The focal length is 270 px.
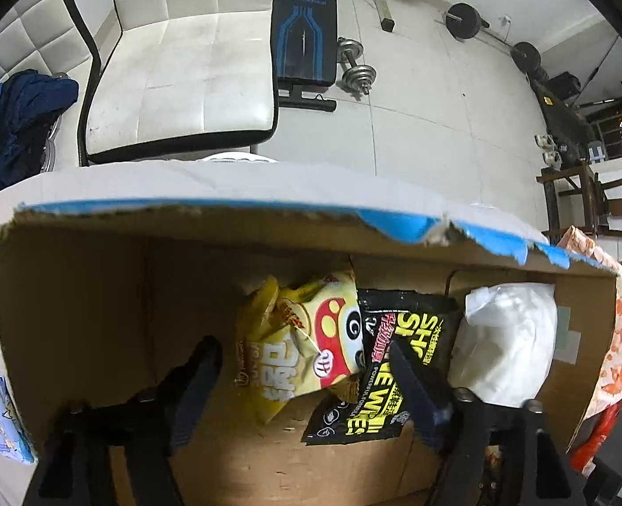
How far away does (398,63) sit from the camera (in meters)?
1.04

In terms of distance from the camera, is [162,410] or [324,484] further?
[324,484]

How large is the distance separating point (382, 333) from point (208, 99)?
51.4cm

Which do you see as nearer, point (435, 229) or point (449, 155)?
point (435, 229)

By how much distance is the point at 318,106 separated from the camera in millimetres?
927

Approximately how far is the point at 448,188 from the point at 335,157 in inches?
20.76

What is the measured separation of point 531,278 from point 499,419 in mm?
218

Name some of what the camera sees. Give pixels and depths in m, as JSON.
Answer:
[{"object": "yellow snack bag", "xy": [297, 346], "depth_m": 0.104}]

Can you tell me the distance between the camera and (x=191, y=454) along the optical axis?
138mm

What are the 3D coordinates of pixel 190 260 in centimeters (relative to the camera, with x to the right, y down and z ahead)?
(-6.7, 0.4, 14.1)

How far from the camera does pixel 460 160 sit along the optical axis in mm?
1085

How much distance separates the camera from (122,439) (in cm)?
5.0

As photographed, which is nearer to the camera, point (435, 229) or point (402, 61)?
point (435, 229)

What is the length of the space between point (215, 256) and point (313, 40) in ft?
3.48

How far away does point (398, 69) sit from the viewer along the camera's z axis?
3.405 feet

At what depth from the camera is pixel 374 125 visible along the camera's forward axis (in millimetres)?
987

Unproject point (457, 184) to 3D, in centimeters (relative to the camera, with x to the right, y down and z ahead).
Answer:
(66.4, -31.3, 107.1)

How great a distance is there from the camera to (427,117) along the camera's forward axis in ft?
3.46
